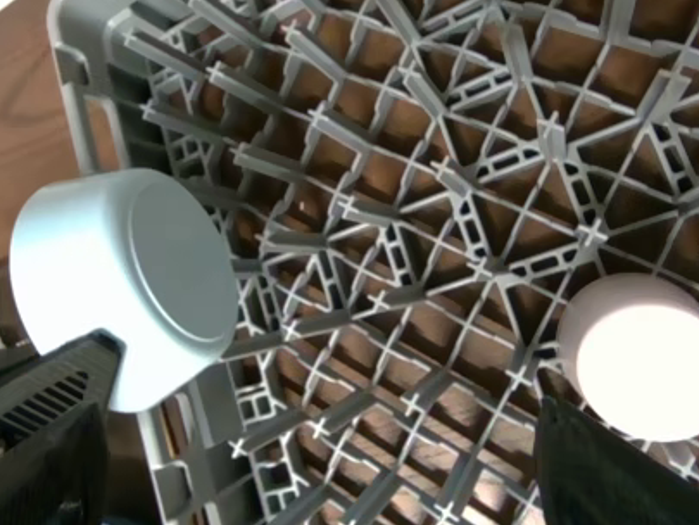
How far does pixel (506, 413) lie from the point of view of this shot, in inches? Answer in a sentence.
The depth of pixel (506, 413) is 13.3 inches.
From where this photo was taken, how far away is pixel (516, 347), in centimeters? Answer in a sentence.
Along the camera's viewing axis, pixel (516, 347) is 33.6 centimeters out.
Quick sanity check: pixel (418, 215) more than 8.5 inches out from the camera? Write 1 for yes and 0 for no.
1
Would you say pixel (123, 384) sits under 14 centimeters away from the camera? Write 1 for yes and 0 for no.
0
